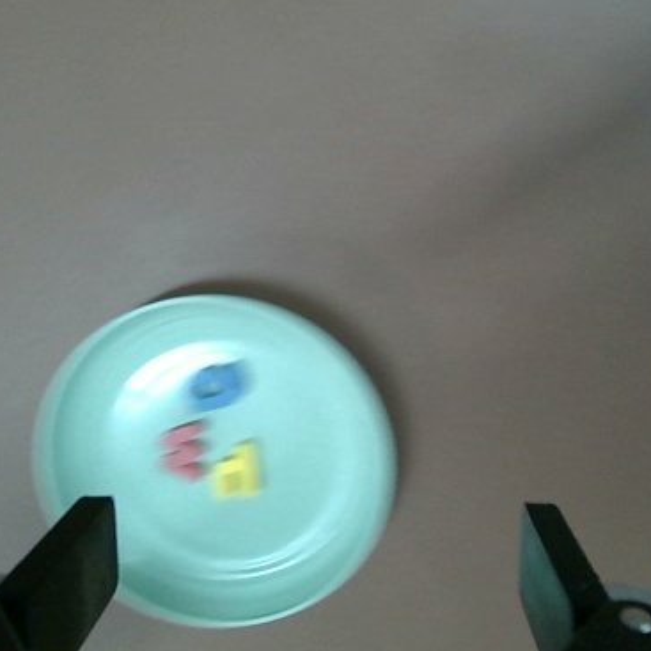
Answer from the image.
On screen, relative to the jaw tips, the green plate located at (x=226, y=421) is higher.
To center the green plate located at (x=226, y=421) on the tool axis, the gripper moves 71 mm left and 43 mm down.
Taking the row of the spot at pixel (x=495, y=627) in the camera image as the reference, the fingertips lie above it.
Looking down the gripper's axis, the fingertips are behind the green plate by 237 mm.
